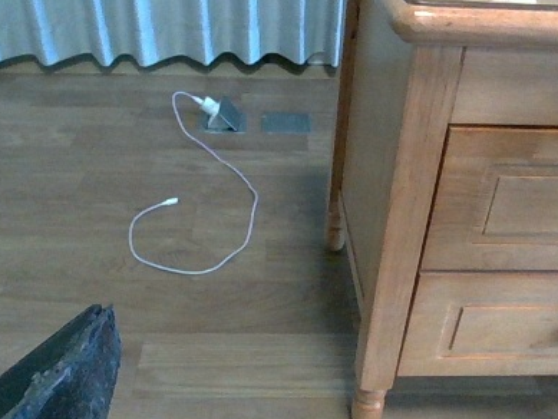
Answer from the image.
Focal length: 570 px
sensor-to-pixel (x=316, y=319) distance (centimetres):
87
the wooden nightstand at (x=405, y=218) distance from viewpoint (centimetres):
50
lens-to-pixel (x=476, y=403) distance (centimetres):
74
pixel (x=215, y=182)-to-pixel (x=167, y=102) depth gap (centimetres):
36
